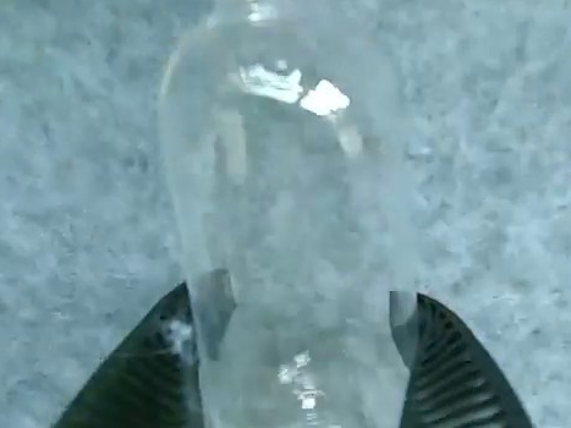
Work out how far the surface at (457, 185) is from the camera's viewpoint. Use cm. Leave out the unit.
12.4
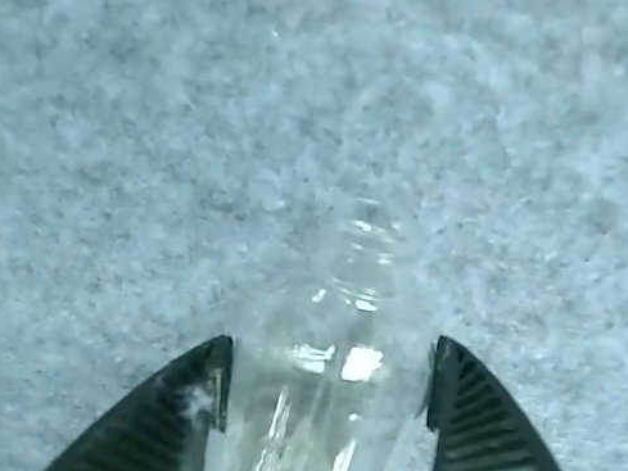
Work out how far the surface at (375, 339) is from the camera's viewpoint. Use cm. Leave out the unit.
13.4
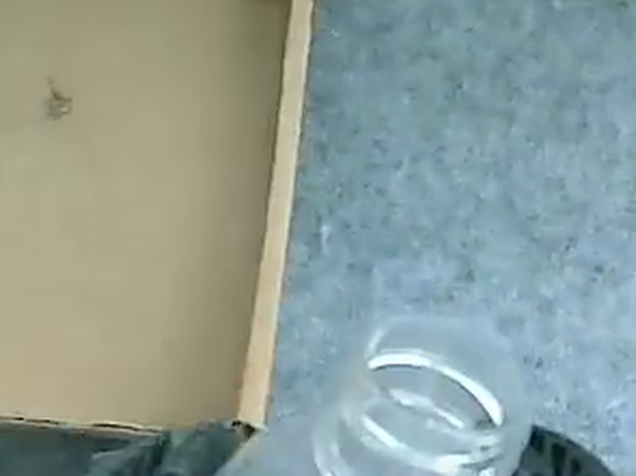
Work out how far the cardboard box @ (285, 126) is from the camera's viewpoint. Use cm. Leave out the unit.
24.0
